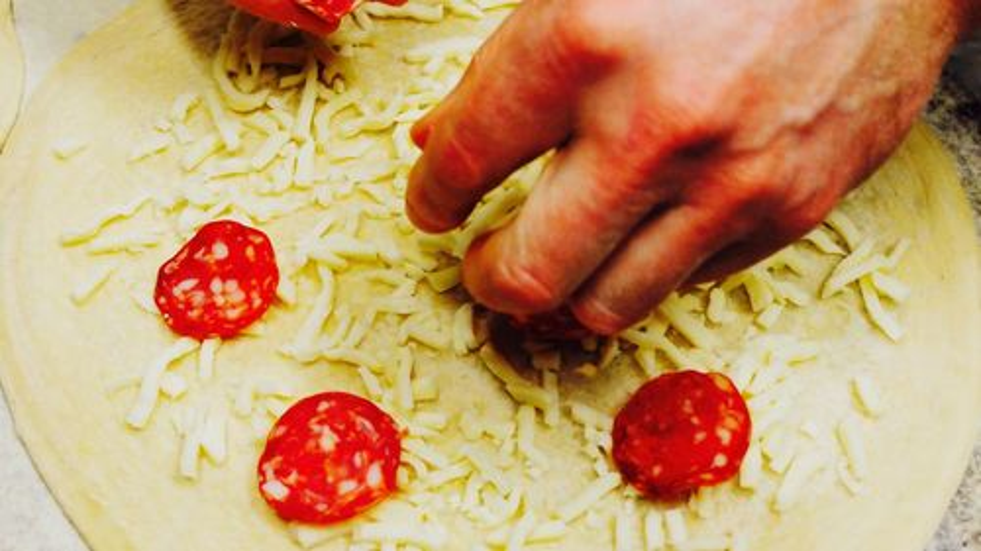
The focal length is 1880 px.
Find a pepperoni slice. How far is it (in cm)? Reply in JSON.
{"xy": [330, 459], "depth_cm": 51.5}
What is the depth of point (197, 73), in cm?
60.6
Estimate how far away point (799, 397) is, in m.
0.55
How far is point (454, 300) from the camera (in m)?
0.56
